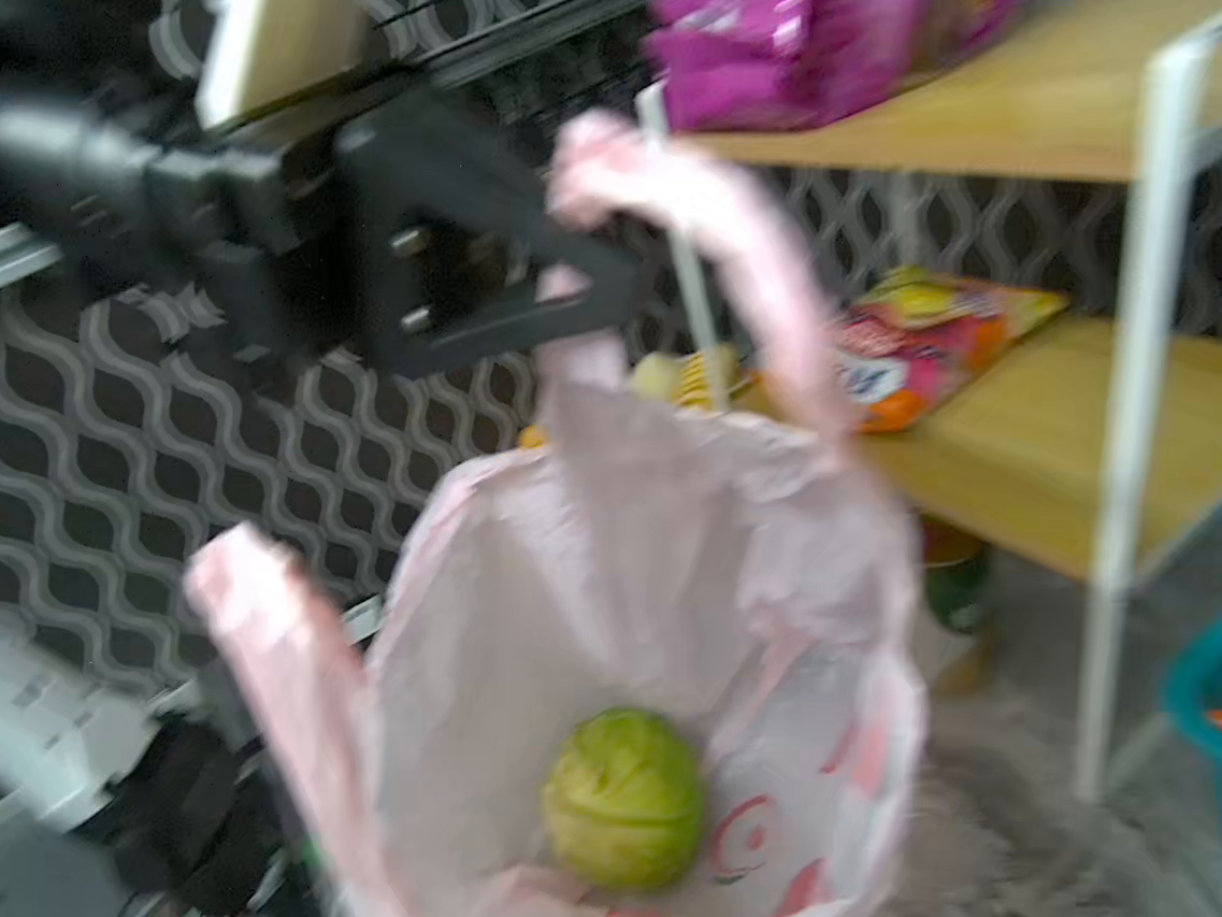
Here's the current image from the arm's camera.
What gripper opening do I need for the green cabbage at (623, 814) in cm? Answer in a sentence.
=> That'd be about 9.0 cm.
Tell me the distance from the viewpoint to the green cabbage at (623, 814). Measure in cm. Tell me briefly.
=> About 37.9 cm.
